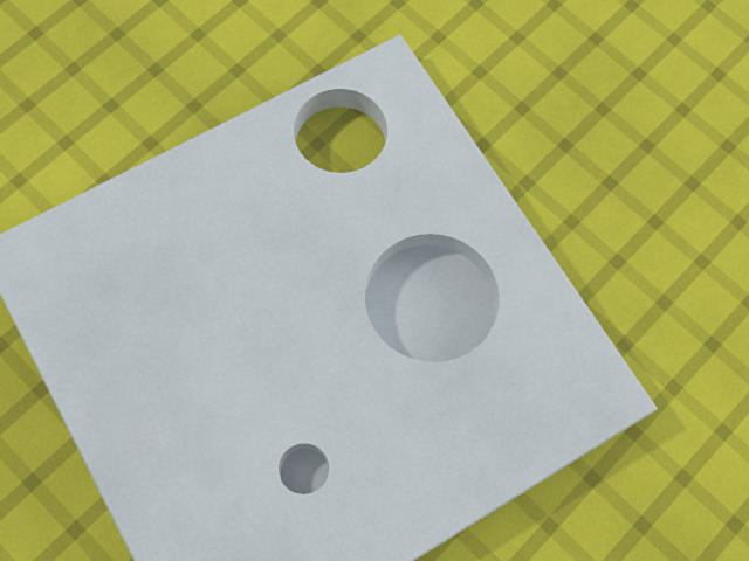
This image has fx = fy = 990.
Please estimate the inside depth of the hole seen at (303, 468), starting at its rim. About 10 millimetres
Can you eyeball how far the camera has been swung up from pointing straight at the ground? About 19°
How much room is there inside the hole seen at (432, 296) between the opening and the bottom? About 10 millimetres
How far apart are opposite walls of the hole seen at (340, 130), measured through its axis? About 29 millimetres
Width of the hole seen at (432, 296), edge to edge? About 40 millimetres
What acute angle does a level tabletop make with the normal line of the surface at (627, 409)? About 90°
